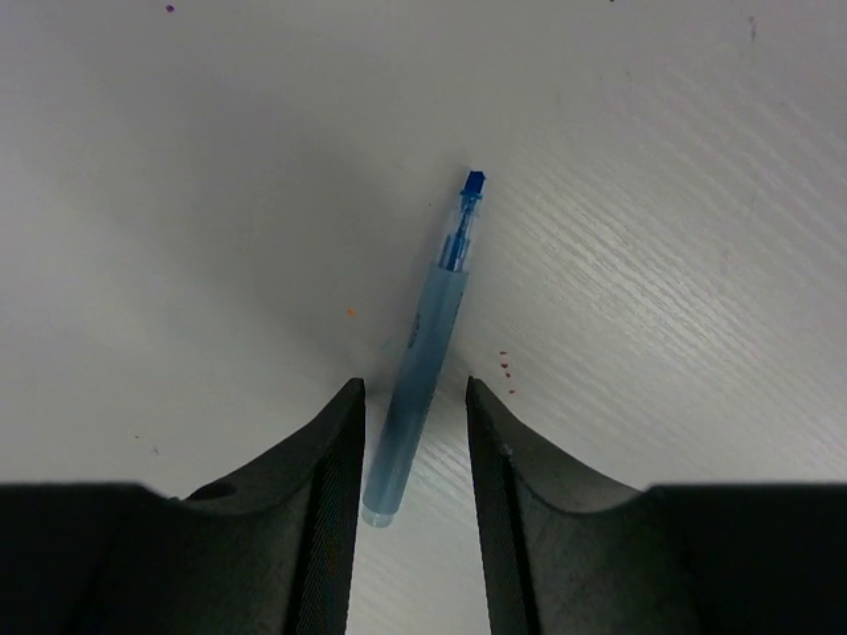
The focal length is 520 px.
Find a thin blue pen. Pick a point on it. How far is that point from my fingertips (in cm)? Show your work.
Where the fingertips would meet: pixel (414, 391), depth ≈ 14.9 cm
Thin blue pen: pixel (445, 283), depth ≈ 14.1 cm
Forward = object depth - fingertip depth = 14.1 - 14.9 = -0.8 cm
Right of the fingertips ≈ 0.9 cm
Down from the fingertips ≈ -3.0 cm
Distance = √(forward² + right² + down²) = √((-0.8)² + 0.9² + (-3.0)²) = 3.2 cm
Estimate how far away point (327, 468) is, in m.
0.087
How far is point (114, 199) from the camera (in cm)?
14.2
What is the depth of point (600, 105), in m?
0.132
